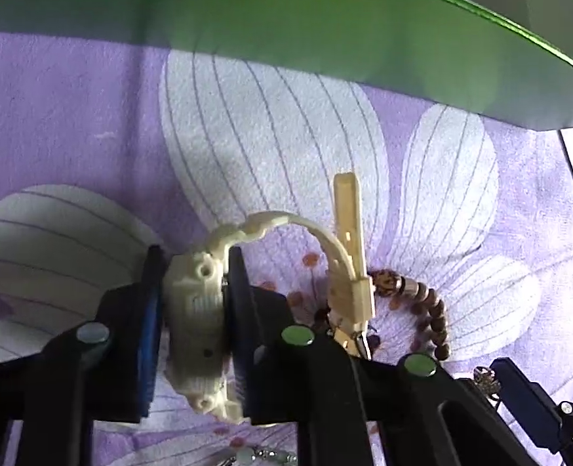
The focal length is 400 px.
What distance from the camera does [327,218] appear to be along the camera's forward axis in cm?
14.6

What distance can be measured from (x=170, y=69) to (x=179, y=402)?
0.118 m

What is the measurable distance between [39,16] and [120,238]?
2.91 inches

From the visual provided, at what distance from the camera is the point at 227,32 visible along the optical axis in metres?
0.101

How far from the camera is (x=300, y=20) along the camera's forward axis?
8.9 centimetres

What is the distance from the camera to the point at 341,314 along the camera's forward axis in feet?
0.419

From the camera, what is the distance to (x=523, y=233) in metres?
0.190

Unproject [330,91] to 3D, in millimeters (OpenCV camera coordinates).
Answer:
(17, -50, 140)

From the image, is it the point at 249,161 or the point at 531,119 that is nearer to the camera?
the point at 249,161

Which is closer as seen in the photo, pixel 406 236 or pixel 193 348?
pixel 193 348

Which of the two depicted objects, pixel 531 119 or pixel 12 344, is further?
pixel 531 119

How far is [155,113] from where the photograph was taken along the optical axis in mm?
120

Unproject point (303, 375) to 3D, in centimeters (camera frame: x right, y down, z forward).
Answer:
(0.4, 2.7, 7.4)

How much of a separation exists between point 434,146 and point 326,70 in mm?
60

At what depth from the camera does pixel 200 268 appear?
0.325 feet

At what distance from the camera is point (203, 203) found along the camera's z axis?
0.129 meters

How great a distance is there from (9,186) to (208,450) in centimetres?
12.5

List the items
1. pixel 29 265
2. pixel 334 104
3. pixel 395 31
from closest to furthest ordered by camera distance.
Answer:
pixel 395 31 < pixel 29 265 < pixel 334 104

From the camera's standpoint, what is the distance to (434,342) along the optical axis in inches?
6.77

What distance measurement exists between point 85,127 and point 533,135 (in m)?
0.213

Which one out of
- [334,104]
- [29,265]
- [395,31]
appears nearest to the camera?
[395,31]

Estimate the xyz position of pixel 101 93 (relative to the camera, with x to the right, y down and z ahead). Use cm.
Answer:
(-5.8, -4.3, 11.2)

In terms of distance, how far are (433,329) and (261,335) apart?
11.7 cm
